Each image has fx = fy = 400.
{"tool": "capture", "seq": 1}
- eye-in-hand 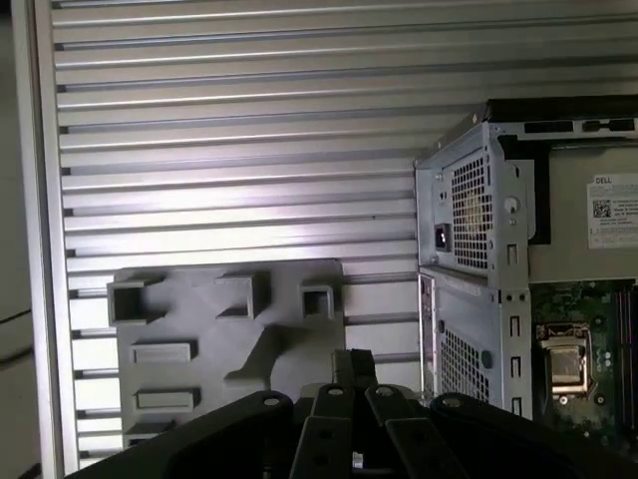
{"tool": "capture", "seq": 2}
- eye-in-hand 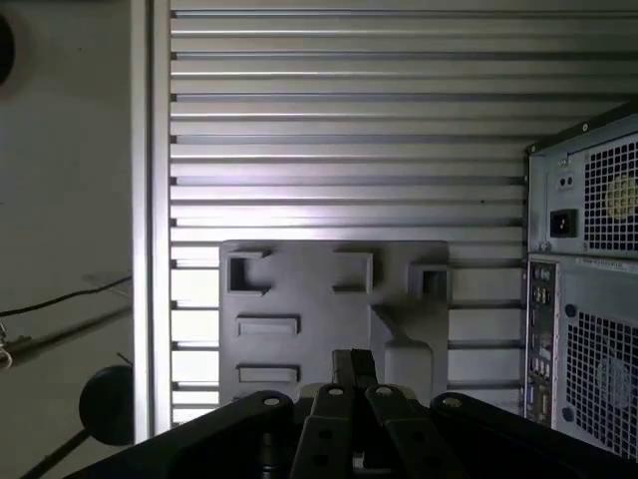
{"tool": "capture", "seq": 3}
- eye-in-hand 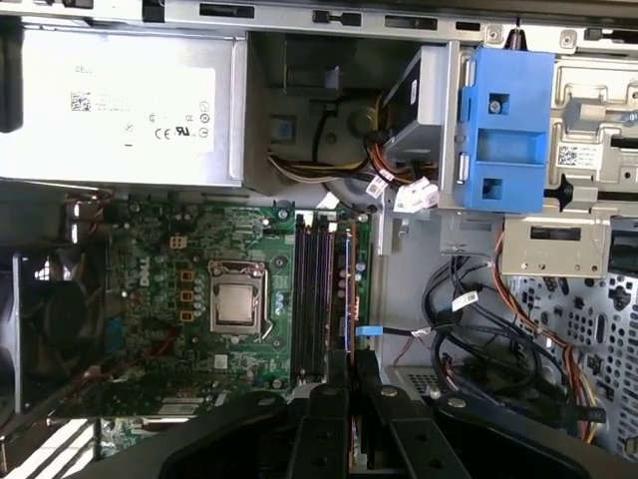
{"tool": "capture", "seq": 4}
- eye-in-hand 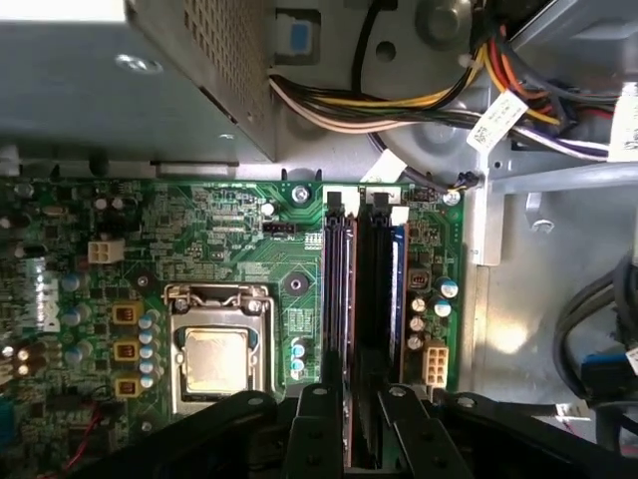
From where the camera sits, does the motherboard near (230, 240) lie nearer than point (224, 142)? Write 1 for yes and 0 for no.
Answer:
0
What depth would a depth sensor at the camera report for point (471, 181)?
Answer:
Roughly 185 mm.
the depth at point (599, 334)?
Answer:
Roughly 210 mm.
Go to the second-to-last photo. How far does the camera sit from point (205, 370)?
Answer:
Roughly 364 mm.
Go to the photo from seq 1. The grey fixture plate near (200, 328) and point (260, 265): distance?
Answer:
Roughly 82 mm.
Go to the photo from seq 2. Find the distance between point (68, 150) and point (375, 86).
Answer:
Roughly 1134 mm.
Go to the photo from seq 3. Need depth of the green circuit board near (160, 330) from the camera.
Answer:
Roughly 359 mm.
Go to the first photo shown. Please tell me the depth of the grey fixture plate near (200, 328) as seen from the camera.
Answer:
Roughly 373 mm.
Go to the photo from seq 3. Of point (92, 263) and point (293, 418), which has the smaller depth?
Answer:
Point (293, 418).
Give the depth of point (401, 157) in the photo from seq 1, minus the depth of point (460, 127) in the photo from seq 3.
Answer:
167 mm.
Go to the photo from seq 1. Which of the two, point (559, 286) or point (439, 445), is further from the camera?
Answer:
Point (559, 286).
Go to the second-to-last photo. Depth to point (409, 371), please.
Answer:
Roughly 374 mm.
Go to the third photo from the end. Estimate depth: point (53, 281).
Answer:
Roughly 1173 mm.
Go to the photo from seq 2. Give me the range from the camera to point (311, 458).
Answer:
Roughly 80 mm.
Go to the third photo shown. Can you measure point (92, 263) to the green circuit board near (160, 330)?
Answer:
Roughly 100 mm.
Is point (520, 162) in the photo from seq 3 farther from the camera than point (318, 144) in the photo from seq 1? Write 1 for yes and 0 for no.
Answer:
0
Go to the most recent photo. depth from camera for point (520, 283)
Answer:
Roughly 209 mm.
